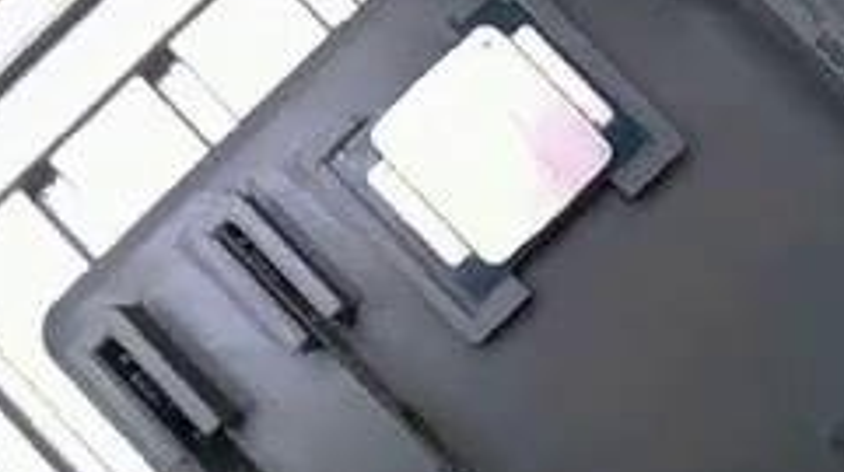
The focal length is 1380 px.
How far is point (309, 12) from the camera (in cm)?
32.5
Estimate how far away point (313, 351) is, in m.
0.32
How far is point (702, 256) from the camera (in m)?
0.31
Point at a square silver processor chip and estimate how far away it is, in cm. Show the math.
Location: (495, 141)
Edges: (409, 227), (570, 66)
Size in the image = √((570 − 409)² + (227 − 66)²) = 228 px
Physical size ≈ 5.0 cm
Distance = focal length × physical size / size in the image = 1380 × 5.0 / 228 = 30.3 cm
